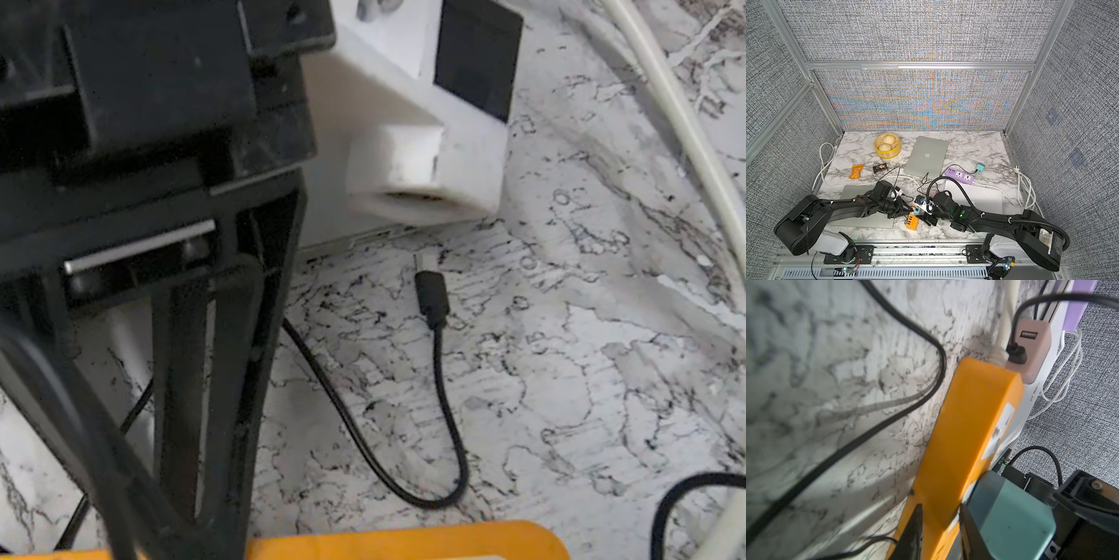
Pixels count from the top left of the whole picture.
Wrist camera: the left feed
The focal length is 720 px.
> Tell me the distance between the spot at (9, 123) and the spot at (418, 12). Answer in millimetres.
I get 104 mm.
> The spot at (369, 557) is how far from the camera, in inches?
It's roughly 6.1 in from the lens.
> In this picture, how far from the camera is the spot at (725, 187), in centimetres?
27.2 cm or so.
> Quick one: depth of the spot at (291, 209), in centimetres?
Roughly 13.7 cm from the viewpoint.
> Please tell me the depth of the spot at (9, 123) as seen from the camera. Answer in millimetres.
Looks like 95 mm.
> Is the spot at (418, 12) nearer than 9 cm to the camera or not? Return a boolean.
false
